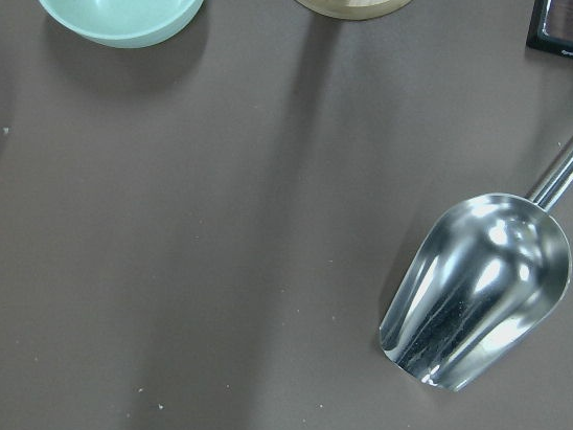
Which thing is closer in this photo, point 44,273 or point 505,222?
point 505,222

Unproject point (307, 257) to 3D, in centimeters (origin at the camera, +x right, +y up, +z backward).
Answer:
(1.6, -3.3, -37.1)

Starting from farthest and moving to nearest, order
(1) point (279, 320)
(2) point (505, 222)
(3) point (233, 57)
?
(3) point (233, 57) > (1) point (279, 320) > (2) point (505, 222)

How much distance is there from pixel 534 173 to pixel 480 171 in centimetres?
4.2

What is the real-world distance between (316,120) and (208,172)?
0.311ft

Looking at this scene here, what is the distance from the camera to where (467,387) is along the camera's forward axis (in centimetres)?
36.0

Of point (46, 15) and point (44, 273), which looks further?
point (46, 15)

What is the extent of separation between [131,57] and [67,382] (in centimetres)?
25.8

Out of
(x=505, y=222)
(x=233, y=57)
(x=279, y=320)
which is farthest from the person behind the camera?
(x=233, y=57)

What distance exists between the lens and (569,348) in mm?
362

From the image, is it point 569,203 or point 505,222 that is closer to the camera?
point 505,222

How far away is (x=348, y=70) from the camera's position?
0.388m

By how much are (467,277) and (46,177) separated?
1.076ft

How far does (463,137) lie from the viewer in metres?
0.381

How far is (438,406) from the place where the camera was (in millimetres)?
359

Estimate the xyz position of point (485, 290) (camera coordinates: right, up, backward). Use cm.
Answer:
(14.0, -5.3, -34.2)

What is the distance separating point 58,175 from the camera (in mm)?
380

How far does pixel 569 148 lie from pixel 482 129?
0.067 m

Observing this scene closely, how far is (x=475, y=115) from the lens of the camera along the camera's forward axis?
383mm

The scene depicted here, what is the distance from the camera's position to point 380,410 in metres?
0.358

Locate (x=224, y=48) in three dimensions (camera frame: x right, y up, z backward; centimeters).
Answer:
(-5.1, 13.6, -39.1)

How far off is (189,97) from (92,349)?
0.682ft

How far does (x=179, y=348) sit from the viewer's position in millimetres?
364
